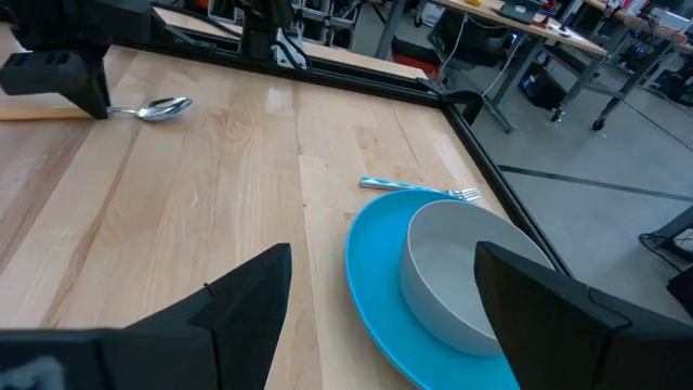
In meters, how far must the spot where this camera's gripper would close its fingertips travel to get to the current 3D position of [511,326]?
0.040

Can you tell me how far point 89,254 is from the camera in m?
0.283

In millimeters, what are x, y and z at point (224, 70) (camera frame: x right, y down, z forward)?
(-194, -200, 551)

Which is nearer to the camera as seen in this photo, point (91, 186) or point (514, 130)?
point (91, 186)

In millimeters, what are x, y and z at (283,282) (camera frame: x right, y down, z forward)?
(-18, 23, 95)

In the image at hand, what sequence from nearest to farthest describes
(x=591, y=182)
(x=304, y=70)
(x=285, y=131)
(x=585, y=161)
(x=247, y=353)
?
(x=247, y=353), (x=285, y=131), (x=304, y=70), (x=591, y=182), (x=585, y=161)

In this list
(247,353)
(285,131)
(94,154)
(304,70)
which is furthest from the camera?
(304,70)

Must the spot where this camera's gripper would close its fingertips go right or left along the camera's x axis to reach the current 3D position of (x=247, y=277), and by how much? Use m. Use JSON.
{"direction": "left", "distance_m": 0.033}

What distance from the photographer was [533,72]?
11.705 feet

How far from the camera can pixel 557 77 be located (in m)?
3.640

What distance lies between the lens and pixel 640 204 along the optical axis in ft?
8.488

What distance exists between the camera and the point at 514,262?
0.087 metres

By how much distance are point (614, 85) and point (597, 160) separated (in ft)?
4.494

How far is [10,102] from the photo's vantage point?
1.226ft

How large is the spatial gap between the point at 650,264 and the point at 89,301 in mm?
2716

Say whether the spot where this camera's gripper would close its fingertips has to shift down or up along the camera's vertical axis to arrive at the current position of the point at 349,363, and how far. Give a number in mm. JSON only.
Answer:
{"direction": "down", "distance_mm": 115}

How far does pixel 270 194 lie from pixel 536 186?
92.98 inches

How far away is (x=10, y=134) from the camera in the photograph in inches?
13.53

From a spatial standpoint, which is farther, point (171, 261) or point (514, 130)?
point (514, 130)

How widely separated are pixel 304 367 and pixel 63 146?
32.6 cm

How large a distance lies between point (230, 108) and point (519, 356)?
478 mm

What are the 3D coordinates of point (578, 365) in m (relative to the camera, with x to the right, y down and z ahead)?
(0.043, 0.031, 0.064)

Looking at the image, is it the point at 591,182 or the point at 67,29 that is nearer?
the point at 67,29

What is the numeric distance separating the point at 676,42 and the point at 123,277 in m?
4.273

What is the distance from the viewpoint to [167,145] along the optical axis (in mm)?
397

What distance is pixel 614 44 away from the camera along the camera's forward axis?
297.5cm

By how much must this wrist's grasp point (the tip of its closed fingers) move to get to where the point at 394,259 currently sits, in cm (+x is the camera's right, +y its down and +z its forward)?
(3.9, 4.6, 25.8)
